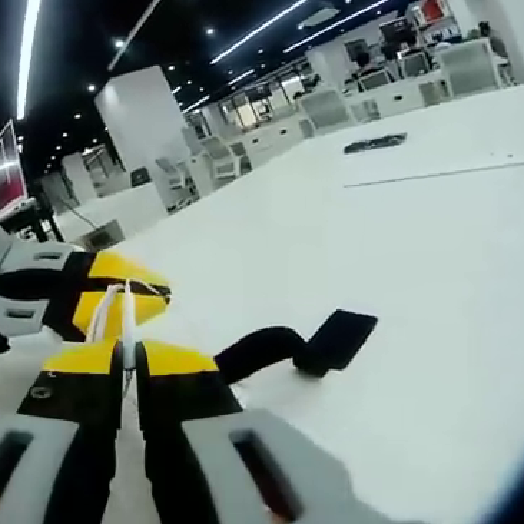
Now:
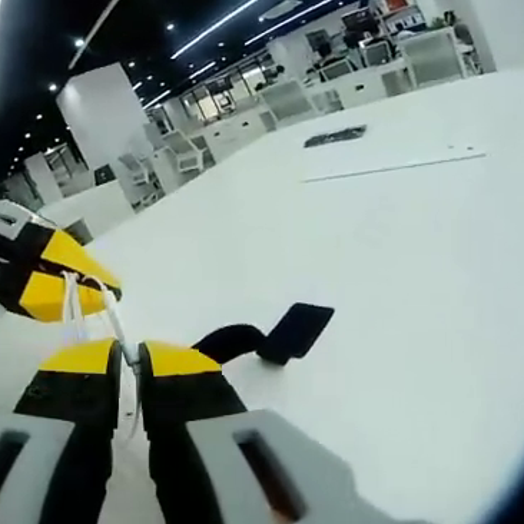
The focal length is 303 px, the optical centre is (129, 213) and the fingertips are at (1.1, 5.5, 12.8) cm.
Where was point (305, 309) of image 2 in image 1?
[347, 317]
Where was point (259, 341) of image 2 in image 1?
[298, 347]
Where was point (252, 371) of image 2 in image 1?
[289, 381]
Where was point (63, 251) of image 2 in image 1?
[108, 265]
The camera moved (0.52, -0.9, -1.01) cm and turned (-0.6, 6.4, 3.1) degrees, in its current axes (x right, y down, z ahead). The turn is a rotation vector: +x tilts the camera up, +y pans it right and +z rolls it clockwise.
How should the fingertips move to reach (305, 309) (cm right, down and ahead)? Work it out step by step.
In image 1: (347, 317)
Lens distortion: too large to triangulate
Estimated depth ≈ 17.7 cm
Right of the camera ≈ 12.2 cm
Down from the camera ≈ 6.7 cm
From the fingertips = (right, down, depth) - fingertips = (12.2, 6.7, 17.7) - (1.1, 5.5, 12.8) = (11.1, 1.2, 4.9) cm
Is that point where the fingertips would close? no
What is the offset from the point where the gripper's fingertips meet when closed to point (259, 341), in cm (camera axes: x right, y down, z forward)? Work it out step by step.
In image 1: (298, 347)
Lens distortion: too large to triangulate
Estimated depth ≈ 17.1 cm
Right of the camera ≈ 8.4 cm
Down from the camera ≈ 8.3 cm
From the fingertips = (right, down, depth) - fingertips = (8.4, 8.3, 17.1) - (1.1, 5.5, 12.8) = (7.3, 2.8, 4.3) cm
Is that point where the fingertips would close? no
